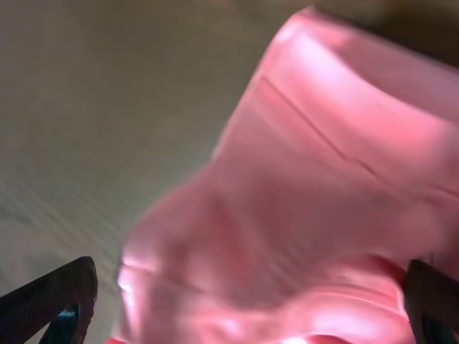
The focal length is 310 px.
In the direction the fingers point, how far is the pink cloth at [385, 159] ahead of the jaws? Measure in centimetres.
Looking down the gripper's axis, the fingertips are behind the pink cloth at [385, 159] by 4 centimetres.
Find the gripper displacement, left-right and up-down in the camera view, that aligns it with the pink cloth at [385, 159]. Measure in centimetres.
To aim the arm at the pink cloth at [385, 159], jog it 5 centimetres right and 2 centimetres up.
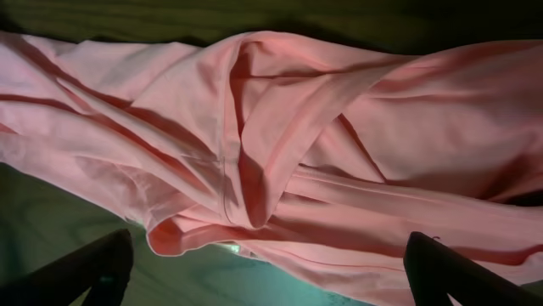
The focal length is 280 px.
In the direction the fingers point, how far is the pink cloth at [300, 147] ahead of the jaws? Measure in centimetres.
Looking down the gripper's axis, the fingertips are behind the pink cloth at [300, 147] by 11 centimetres.
